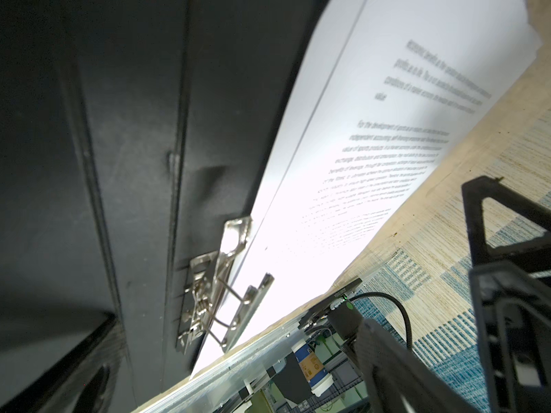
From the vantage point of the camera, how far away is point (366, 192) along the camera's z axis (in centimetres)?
16.7

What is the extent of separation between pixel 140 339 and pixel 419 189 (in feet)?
1.027

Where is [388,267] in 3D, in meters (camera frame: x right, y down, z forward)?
(0.333, 0.171, 0.748)

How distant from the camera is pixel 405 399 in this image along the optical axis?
0.238 feet

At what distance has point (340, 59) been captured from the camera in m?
0.068

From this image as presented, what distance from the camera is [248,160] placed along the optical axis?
0.073 metres

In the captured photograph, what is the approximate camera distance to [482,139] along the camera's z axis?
0.306 m

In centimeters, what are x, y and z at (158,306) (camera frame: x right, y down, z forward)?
(-5.3, 4.2, 10.0)

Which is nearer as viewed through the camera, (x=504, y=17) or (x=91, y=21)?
(x=91, y=21)

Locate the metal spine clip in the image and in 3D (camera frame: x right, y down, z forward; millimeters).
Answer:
(214,293), at (-34, 44, 123)

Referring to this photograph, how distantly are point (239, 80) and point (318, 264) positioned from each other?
195 mm

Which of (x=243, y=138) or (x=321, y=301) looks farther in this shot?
(x=321, y=301)

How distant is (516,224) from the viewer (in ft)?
1.850

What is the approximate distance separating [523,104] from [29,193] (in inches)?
17.39

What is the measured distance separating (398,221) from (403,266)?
16.67 inches

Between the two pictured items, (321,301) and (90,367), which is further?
(321,301)

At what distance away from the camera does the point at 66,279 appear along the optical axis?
0.197 feet

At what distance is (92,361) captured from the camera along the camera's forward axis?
68mm
